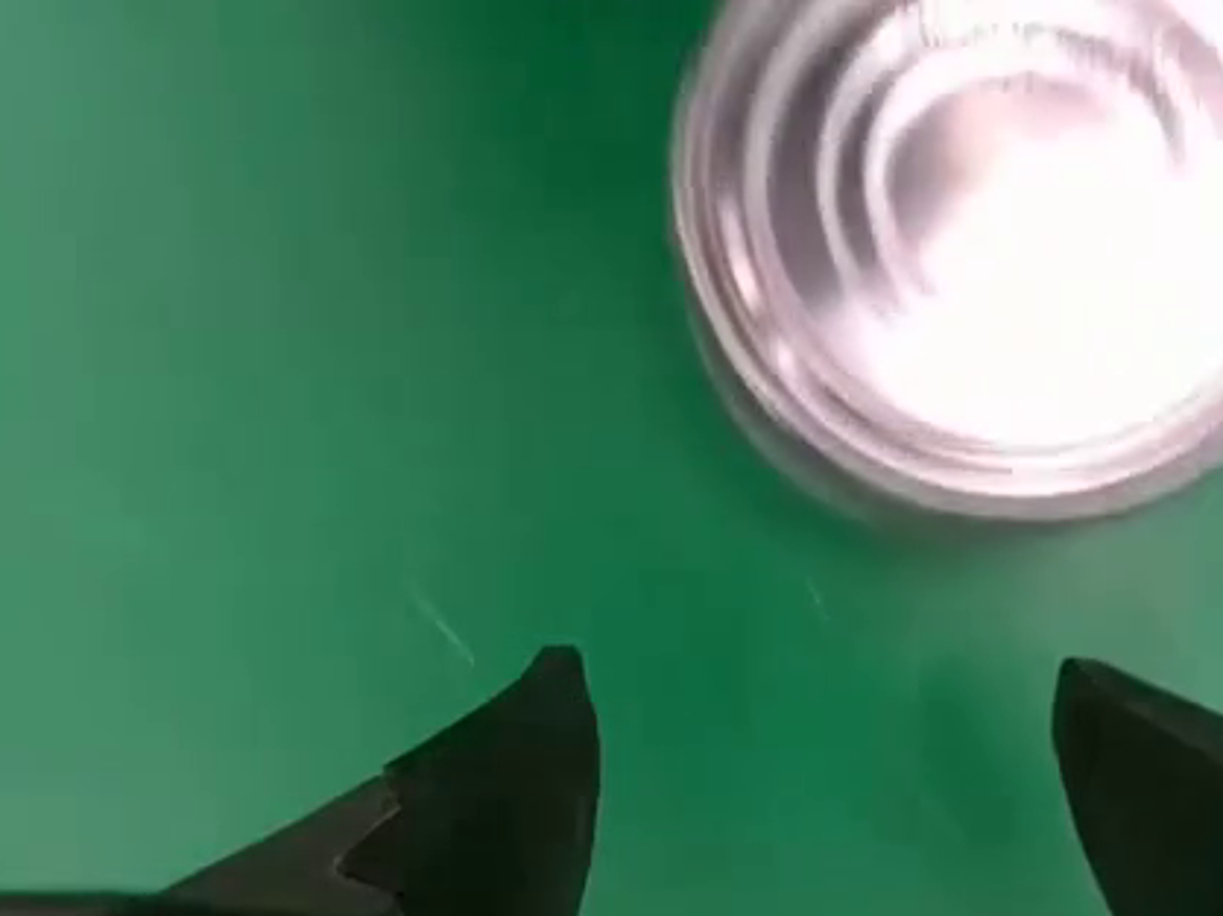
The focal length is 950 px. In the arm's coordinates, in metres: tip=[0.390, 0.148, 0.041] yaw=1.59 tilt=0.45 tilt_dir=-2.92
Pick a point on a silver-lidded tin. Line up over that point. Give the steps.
Silver-lidded tin: pixel (1019, 194)
Where the gripper would land: (837, 672)
Gap right in the picture ≈ 0.026 m
Gap up in the picture ≈ 0.069 m
Picture right, in the arm's axes = (cos(yaw), sin(yaw)) = (cos(1.59), sin(1.59)) = (-0.019, 1.000)
Picture up, in the arm's axes = (-sin(yaw), cos(yaw)) = (-1.000, -0.019)
Move = gap right × picture right + gap up × picture up = 0.026 × (-0.019, 1.000) + 0.069 × (-1.000, -0.019) = (-0.069, 0.025) m
New position = tip + move = (0.390, 0.148) + (-0.069, 0.025) = (0.321, 0.173) m
Length of the move = √((-0.069)² + 0.025²) = 0.073 m
Already lined up (within 0.02 m)? 0.073 ≥ 0.02, so no
